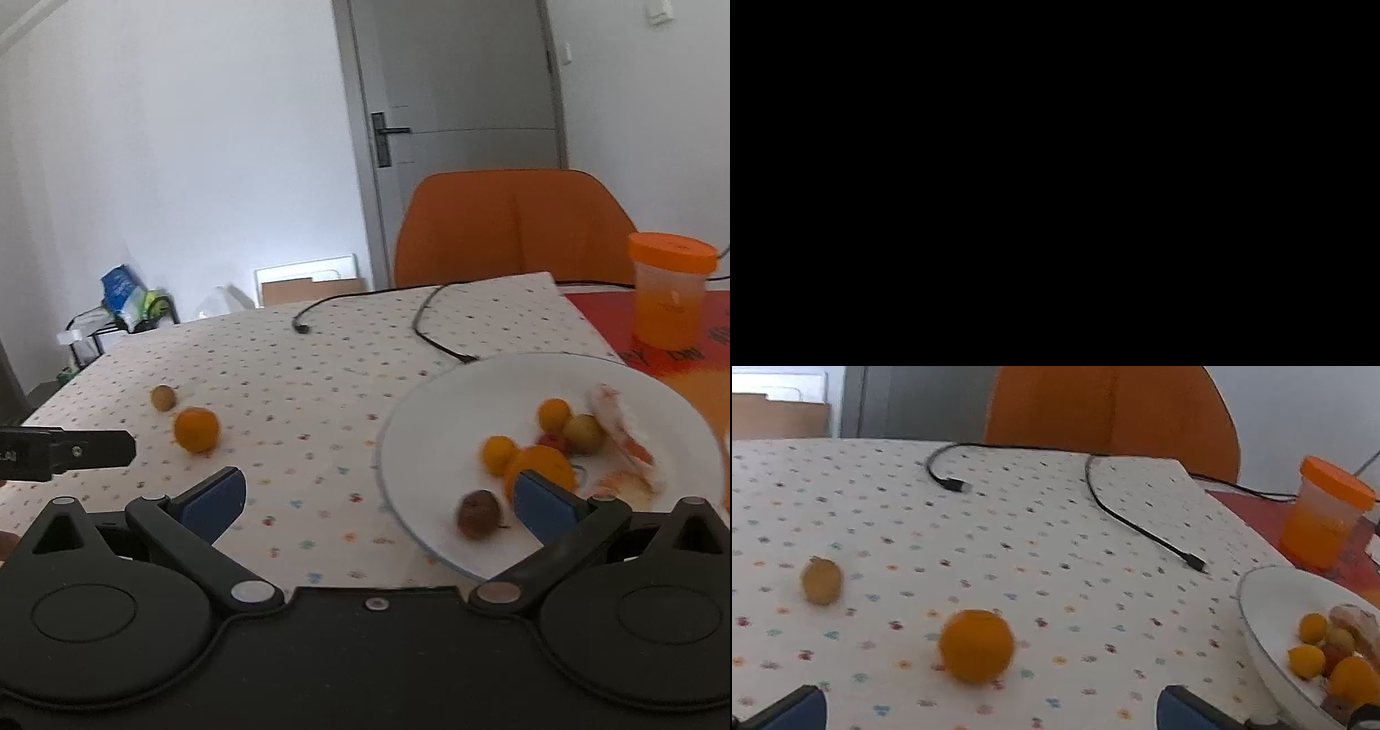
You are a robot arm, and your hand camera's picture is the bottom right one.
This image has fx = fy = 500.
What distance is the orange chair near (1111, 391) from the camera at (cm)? Somewhere near 77.2 centimetres.
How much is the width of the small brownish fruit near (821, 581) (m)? Approximately 0.026 metres.
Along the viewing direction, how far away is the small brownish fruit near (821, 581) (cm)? Somewhere near 27.3 centimetres.
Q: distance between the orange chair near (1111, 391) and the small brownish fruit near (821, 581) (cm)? Roughly 65.0 centimetres in a straight line.
